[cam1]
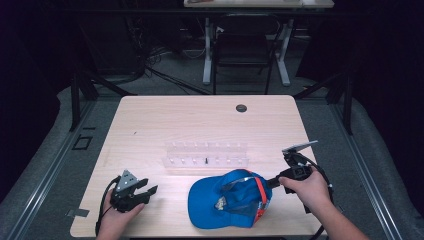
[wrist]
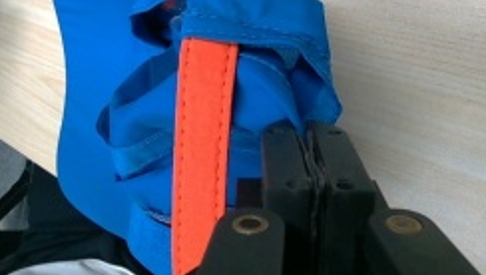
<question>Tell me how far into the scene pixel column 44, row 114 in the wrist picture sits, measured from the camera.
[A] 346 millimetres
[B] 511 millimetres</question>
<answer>A</answer>
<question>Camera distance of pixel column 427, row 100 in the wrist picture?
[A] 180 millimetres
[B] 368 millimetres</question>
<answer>A</answer>
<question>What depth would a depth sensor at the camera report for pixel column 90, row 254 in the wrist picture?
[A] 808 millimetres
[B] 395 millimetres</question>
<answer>B</answer>
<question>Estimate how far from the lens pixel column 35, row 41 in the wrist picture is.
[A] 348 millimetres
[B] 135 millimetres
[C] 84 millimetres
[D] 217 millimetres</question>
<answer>A</answer>
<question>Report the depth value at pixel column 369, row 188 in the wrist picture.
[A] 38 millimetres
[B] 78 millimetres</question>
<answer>B</answer>
